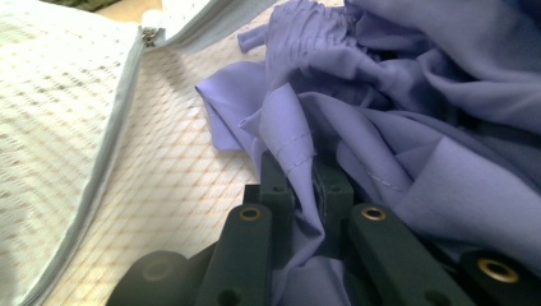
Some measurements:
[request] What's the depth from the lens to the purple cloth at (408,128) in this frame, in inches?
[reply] 3.3 inches, roughly.
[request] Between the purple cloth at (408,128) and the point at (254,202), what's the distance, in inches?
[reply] Close to 2.0 inches.
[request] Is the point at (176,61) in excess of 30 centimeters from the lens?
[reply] no
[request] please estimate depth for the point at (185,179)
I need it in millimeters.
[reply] It's 125 millimeters away.
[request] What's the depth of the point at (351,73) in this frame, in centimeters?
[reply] Maybe 9.4 centimeters.
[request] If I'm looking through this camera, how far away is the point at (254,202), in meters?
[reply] Somewhere near 0.083 meters.
